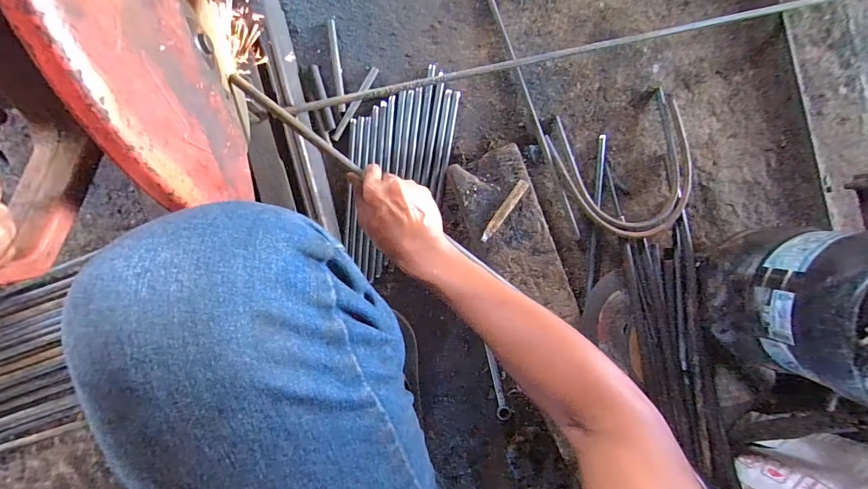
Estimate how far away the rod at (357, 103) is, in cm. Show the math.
Edge pixels: (376, 67), (333, 140)
Physical size parallel to the image plane ≈ 14.3 cm
Apparent size = √((376 - 333)² + (140 - 67)²) = 85 px
Focal length ≈ 370 px
Depth = focal length · physical size / apparent size = 370 · 14.3 / 85 = 62.2 cm
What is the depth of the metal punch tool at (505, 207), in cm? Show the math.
Edge pixels: (525, 181), (482, 241)
Physical size parallel to the image plane ≈ 12.1 cm
Apparent size = √((525 - 482)² + (241 - 181)²) = 74 px
Depth = focal length · physical size / apparent size = 370 · 12.1 / 74 = 60.5 cm
